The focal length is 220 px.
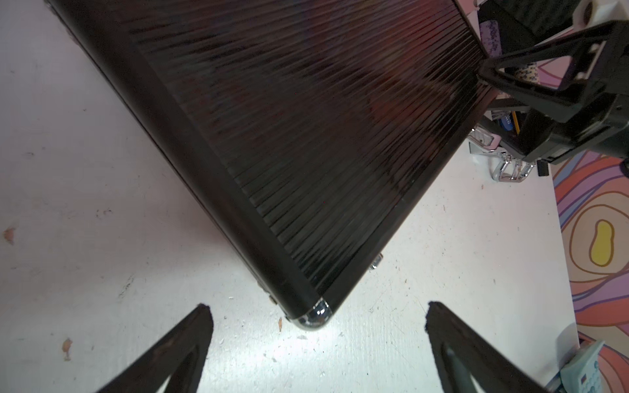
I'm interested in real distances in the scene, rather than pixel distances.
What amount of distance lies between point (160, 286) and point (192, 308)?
2.5 cm

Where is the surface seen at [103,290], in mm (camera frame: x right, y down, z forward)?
(-124, 53, 129)

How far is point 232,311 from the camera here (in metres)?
0.159

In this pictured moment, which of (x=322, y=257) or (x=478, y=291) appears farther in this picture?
(x=478, y=291)

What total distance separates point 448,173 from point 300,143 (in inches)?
10.85

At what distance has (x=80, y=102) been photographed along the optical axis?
133 mm

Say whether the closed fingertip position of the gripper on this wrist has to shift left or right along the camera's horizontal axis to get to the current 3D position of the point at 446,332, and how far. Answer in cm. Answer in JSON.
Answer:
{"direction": "right", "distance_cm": 4.7}

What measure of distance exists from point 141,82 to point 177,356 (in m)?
0.099

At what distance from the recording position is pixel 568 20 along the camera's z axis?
37.4 centimetres

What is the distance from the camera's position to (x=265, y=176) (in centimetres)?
10.1

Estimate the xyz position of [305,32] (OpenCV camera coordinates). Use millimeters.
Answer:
(-6, -93, 135)

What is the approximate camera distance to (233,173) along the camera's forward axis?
0.095 m

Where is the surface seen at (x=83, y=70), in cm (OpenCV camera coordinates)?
(-14.3, -7.1, 13.5)

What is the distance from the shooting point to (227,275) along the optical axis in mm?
161

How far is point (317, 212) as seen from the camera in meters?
0.108

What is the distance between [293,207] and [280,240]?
1.5 cm

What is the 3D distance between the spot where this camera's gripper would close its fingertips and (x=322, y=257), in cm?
2.4

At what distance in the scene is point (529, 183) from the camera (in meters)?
0.432

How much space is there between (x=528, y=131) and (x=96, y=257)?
39.8 cm

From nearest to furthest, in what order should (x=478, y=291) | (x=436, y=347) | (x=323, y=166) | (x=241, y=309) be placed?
(x=436, y=347)
(x=323, y=166)
(x=241, y=309)
(x=478, y=291)

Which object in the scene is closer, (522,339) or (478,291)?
(478,291)

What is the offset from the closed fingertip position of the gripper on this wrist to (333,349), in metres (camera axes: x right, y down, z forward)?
(0.016, 0.078, 0.098)

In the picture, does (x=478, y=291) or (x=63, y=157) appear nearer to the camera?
(x=63, y=157)

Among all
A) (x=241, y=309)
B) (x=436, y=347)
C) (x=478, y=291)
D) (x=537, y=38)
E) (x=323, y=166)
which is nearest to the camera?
(x=436, y=347)

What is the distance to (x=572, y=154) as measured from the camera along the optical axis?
0.211 metres

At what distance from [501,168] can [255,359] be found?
423 mm

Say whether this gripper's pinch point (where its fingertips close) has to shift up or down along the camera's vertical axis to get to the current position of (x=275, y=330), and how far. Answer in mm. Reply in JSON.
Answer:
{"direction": "down", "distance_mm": 50}
